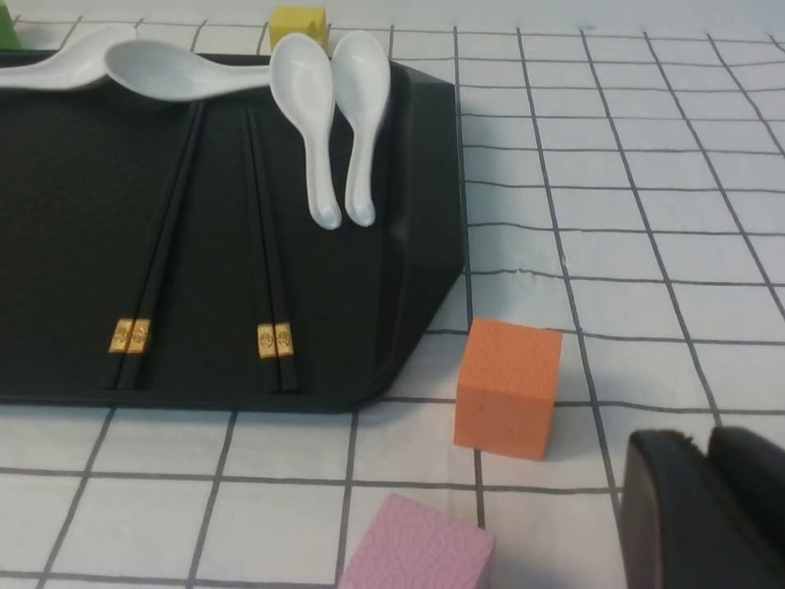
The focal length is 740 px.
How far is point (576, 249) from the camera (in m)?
0.349
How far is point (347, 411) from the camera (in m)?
0.279
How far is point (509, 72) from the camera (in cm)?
47.4
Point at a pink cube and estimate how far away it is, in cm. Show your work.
Position in the image: (418, 543)
Edges: (359, 541), (495, 541)
Apparent span = 495 - 359 = 136 px
True span ≈ 3.8 cm
Depth = focal length × true span / apparent span = 740 × 3.8 / 136 = 20.7 cm
